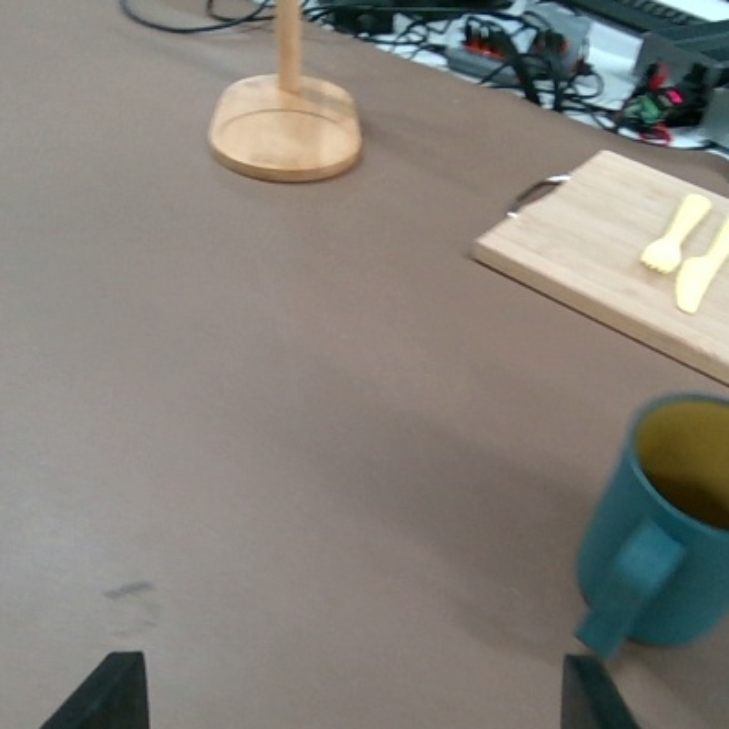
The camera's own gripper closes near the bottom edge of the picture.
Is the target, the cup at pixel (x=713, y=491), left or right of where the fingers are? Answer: right
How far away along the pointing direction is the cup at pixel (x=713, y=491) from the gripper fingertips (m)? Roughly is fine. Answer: 0.19
